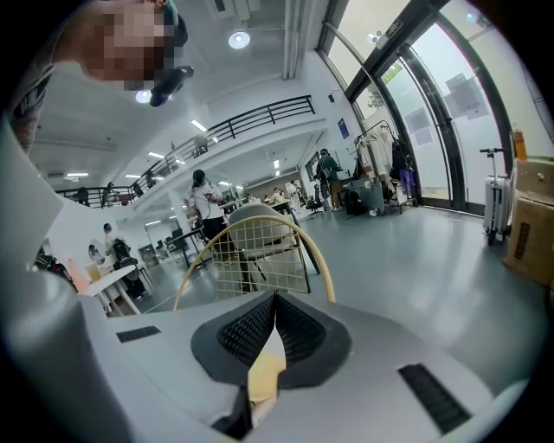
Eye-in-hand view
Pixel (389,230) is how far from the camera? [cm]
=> about 139.4 cm
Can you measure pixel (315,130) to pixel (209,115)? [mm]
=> about 3555 mm
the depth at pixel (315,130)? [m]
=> about 3.298 m
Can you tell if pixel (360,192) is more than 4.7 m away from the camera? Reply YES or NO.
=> NO
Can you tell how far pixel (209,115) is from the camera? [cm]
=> about 335.3 cm
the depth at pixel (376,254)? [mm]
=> about 1090 mm
